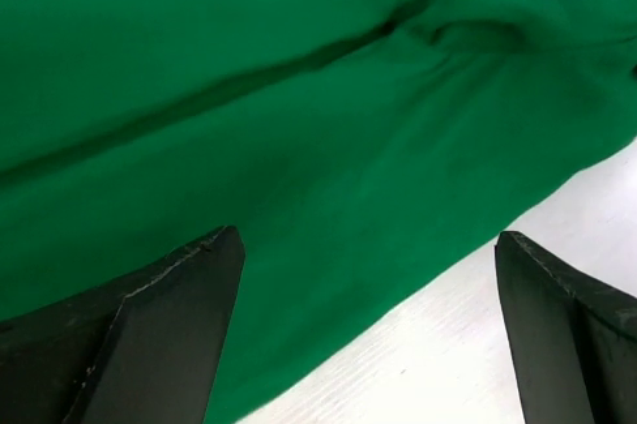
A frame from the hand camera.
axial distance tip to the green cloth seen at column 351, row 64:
2.8 inches
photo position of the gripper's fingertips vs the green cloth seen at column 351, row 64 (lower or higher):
lower
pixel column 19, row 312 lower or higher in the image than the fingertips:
lower
